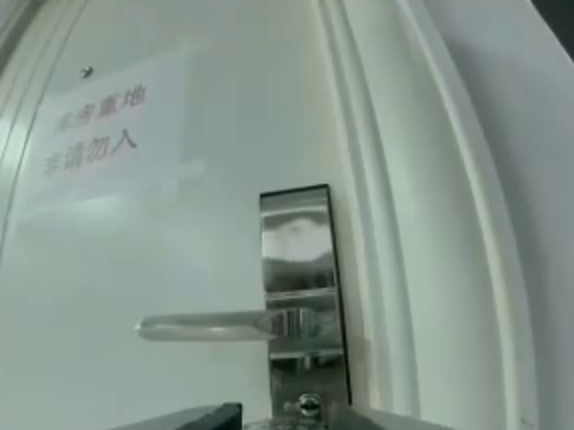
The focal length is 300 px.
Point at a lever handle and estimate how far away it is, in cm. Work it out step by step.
Pixel: (293, 323)
Edge pixels: (139, 333), (318, 321)
Size in pixels = √((318 - 139)² + (333 - 321)²) = 179 px
Actual size ≈ 14.4 cm
Distance from the camera = focal length × actual size / size in pixels = 300 × 14.4 / 179 = 24.1 cm
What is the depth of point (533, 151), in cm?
21.2
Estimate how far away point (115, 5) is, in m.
0.487
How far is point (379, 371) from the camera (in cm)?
21.1
